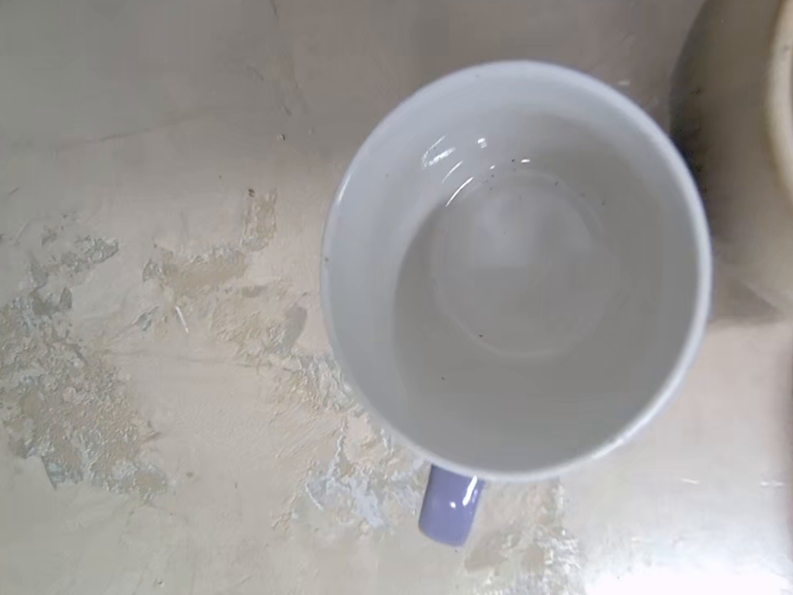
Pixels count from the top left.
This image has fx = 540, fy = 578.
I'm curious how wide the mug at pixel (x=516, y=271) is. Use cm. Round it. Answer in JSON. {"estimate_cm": 9}
